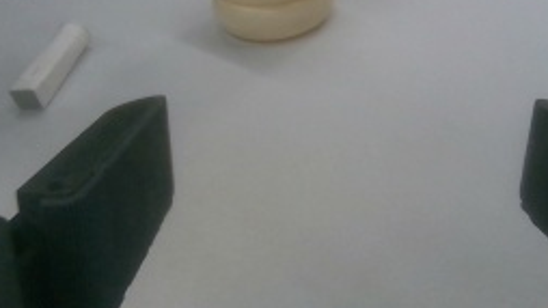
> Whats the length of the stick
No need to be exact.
8 centimetres
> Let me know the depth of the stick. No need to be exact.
35 centimetres
